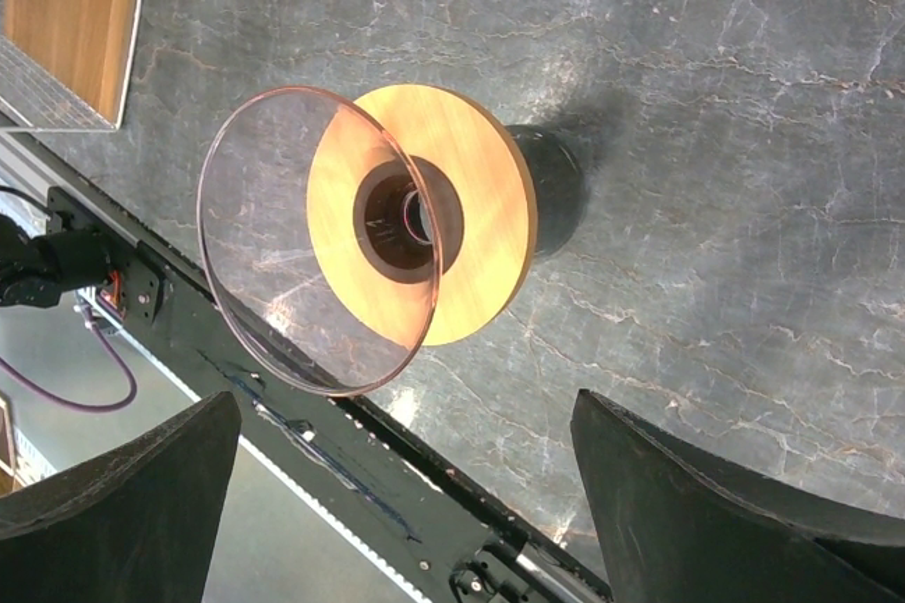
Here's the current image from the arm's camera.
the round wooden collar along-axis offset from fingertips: 14.1 centimeters.
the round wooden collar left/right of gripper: Right.
